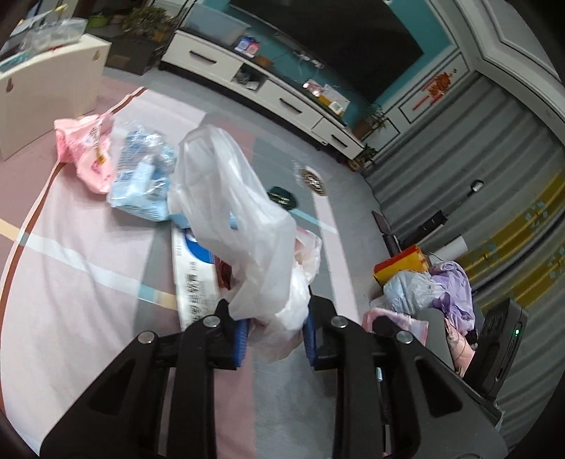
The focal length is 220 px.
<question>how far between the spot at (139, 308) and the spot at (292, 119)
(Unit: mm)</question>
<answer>Around 1885 mm</answer>
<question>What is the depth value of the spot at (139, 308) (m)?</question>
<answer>Around 0.158 m</answer>
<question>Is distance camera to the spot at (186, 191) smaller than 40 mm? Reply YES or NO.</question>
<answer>NO</answer>
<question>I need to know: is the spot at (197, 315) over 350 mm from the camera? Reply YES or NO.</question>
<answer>NO</answer>
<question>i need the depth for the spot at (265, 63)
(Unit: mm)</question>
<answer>Around 1316 mm</answer>
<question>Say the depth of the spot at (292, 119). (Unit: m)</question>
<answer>Around 1.723 m</answer>
